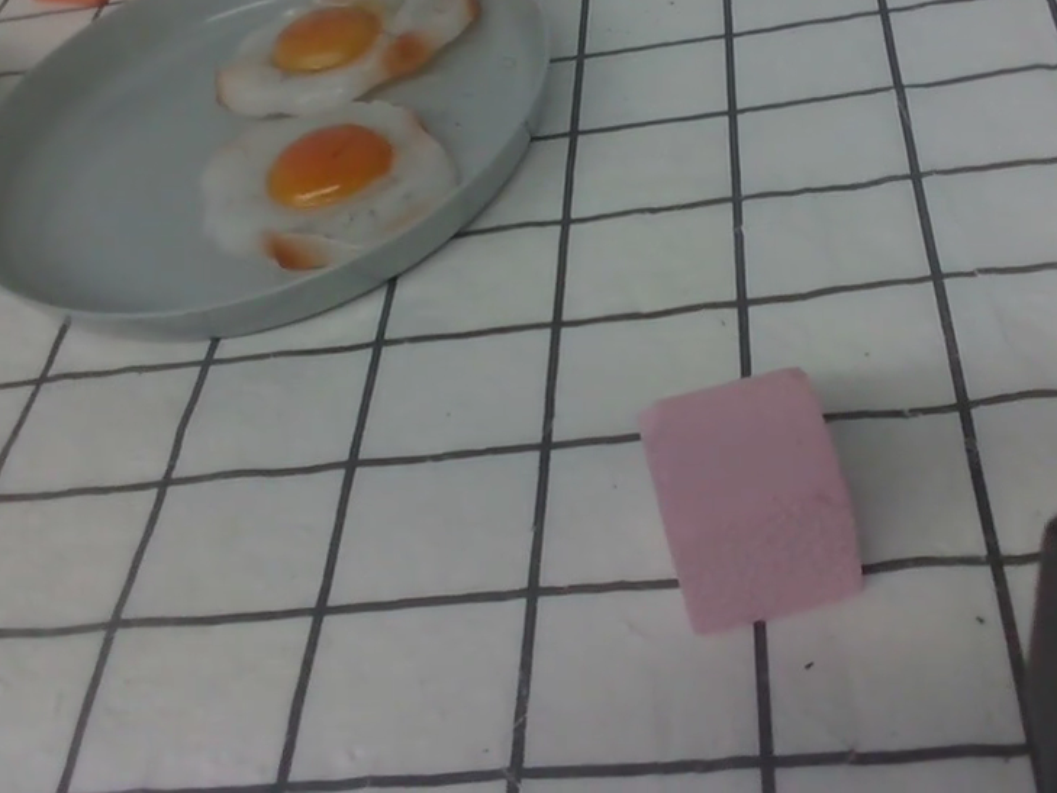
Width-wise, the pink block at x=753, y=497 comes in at 3.5 cm.
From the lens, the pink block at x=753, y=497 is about 24.4 cm away.
